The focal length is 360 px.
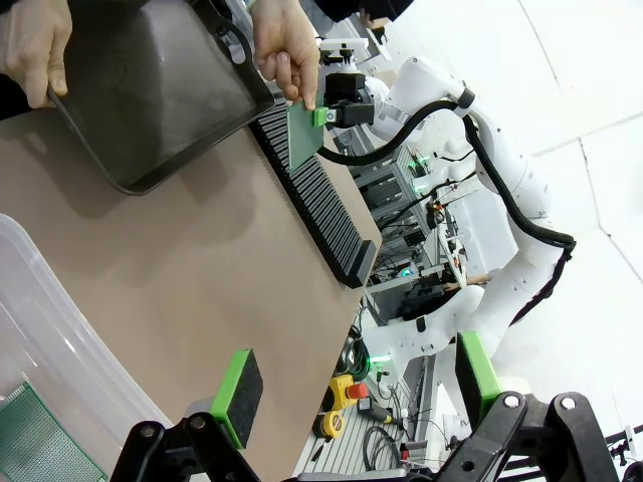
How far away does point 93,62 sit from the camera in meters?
0.377

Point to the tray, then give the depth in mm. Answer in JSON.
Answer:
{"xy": [152, 90], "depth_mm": 463}

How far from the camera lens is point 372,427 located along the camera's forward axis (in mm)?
983

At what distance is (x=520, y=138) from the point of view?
12.030 feet

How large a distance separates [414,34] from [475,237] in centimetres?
242.2

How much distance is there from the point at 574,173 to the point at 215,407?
15.698 feet

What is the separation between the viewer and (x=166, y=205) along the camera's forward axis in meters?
0.455

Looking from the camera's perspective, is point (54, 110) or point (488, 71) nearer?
point (54, 110)

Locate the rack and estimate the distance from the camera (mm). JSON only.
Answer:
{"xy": [322, 201], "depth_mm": 816}

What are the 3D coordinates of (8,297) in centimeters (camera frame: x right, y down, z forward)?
(-27.8, 4.6, 23.6)

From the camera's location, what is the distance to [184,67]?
527 mm

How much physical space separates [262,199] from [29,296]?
468mm

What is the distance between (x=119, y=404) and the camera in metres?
0.252

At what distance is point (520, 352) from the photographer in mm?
3057

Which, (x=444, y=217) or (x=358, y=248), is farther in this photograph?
(x=444, y=217)

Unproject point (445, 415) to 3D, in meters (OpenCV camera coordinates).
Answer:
(0.498, 0.675, 1.295)

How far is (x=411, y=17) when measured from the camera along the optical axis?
3.340 metres

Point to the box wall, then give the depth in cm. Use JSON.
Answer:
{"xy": [60, 332], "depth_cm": 22.9}

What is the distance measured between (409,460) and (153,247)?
111.8cm

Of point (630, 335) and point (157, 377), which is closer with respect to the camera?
point (157, 377)
